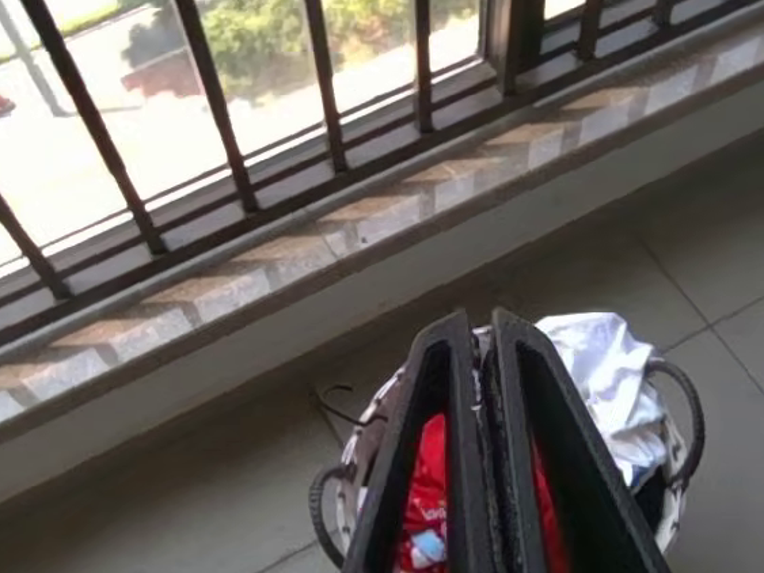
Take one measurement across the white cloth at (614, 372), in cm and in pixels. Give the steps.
Real size ~ 19.3 cm
Edges: (581, 313), (664, 461)
Size in the image = sqrt((664 - 581)**2 + (461 - 313)**2) = 170 px
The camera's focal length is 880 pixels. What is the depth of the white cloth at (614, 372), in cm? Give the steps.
Distance = focal length * real size / size in the image = 880 * 19.3 / 170 = 99.9 cm
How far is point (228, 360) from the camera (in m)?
1.258
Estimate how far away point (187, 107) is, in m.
1.055
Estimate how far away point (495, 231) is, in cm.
133.9
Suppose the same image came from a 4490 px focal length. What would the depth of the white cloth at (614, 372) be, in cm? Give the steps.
Distance = focal length * real size / size in the image = 4490 * 19.3 / 170 = 509.7 cm
